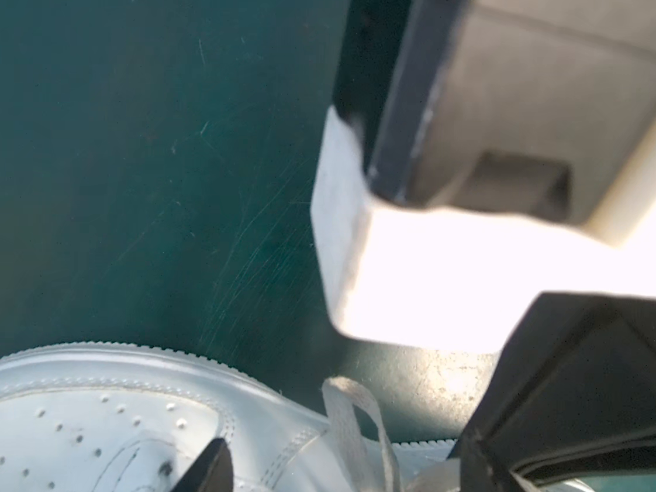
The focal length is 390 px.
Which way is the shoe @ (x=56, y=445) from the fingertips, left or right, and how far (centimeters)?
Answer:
Roughly 8.3 cm left for the shoe @ (x=56, y=445).
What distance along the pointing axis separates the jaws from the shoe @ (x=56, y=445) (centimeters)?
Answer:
Estimated 1.6 cm.
